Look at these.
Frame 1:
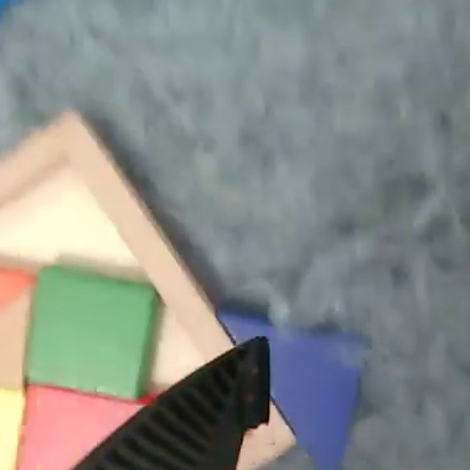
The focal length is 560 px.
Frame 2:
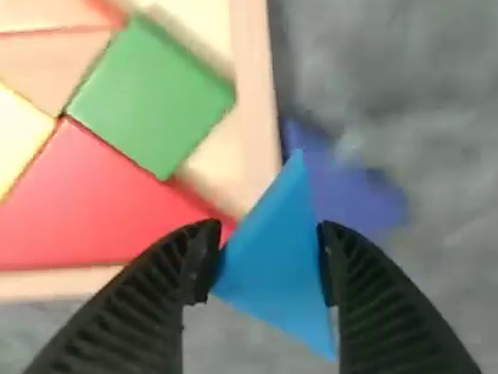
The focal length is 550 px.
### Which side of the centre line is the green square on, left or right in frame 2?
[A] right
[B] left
B

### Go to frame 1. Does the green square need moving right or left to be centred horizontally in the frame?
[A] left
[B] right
B

